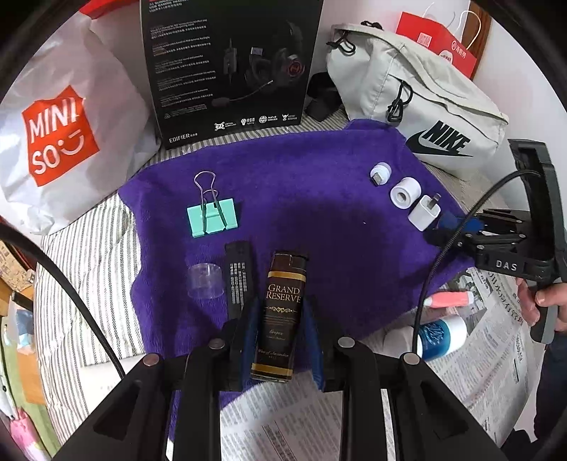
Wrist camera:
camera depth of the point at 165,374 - 0.063 meters
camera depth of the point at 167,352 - 0.108 meters
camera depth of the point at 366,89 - 0.231 meters
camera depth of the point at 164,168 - 0.185 meters
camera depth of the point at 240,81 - 0.211 meters
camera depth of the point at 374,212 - 0.218 meters
